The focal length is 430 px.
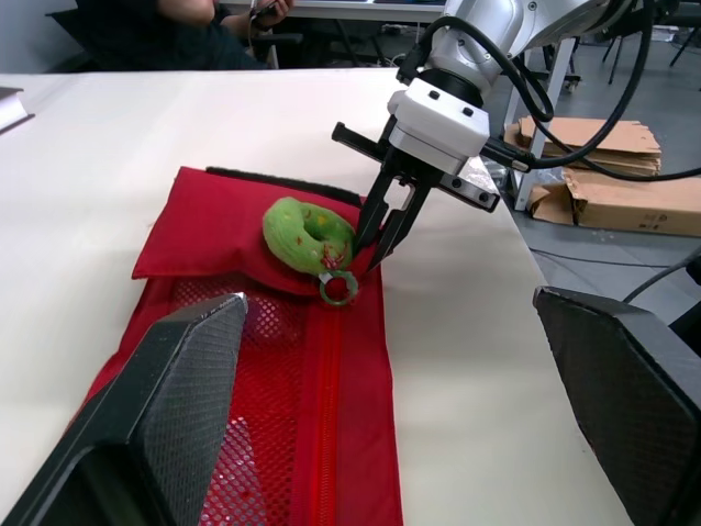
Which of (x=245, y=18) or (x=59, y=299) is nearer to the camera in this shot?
(x=59, y=299)

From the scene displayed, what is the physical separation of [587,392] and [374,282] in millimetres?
237

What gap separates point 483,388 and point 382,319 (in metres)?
0.078

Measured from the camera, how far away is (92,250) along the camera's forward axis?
1.132 ft

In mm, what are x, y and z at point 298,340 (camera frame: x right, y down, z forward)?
(-33, 49, 273)

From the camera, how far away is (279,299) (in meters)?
0.290

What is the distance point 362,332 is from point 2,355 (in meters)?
0.223

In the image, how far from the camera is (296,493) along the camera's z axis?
0.677 feet

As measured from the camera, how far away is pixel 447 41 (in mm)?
261

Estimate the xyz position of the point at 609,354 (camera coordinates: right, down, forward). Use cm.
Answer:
(4.4, 1.6, 7.3)

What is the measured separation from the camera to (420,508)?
0.682ft

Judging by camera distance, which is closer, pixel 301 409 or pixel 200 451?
pixel 200 451

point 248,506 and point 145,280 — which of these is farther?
point 145,280

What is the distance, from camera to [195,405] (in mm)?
71

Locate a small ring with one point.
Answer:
(338, 286)

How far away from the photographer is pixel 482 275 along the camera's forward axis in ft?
1.090

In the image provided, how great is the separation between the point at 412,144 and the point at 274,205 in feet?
0.333

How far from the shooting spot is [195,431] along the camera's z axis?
70 mm
